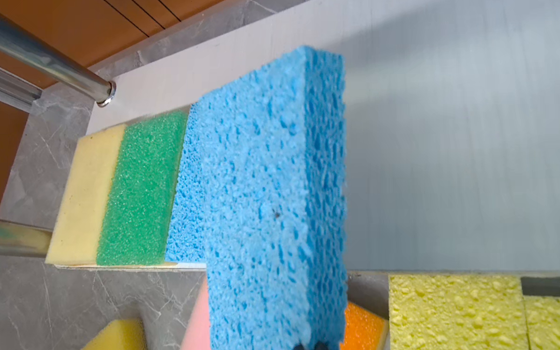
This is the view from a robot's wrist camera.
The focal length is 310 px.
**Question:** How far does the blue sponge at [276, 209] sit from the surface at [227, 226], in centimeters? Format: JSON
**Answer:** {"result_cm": 3.3}

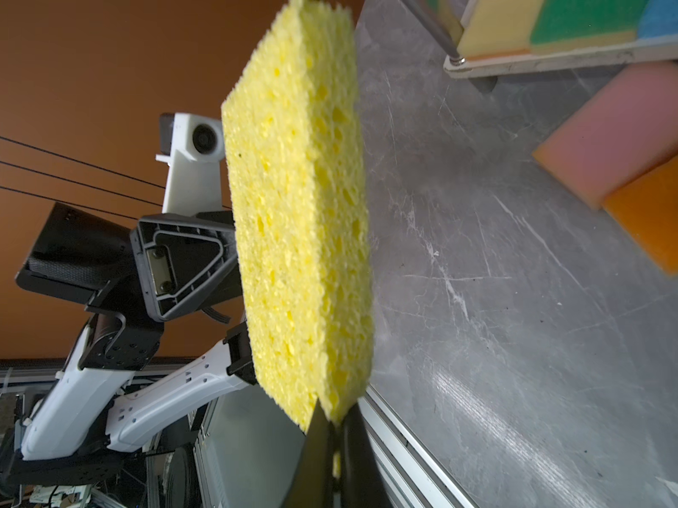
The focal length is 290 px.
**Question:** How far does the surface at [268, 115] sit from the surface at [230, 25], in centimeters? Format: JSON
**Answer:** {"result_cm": 63.2}

